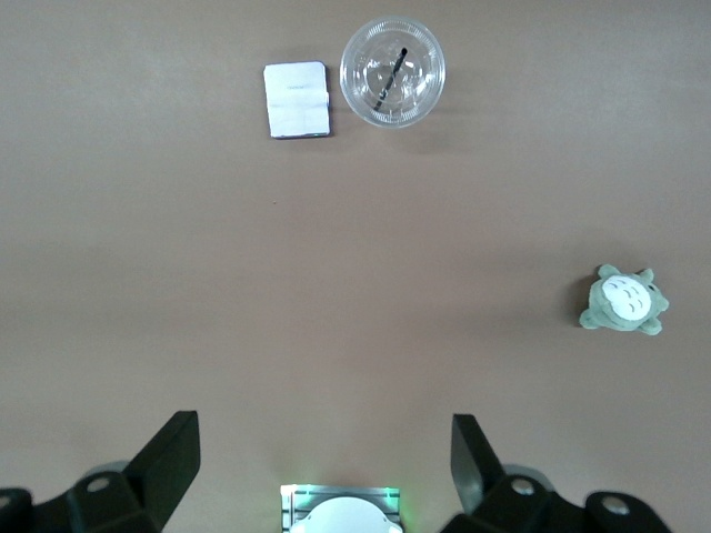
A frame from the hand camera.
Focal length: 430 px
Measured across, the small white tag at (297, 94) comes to eight centimetres.
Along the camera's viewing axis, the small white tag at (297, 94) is fifty-three centimetres out.
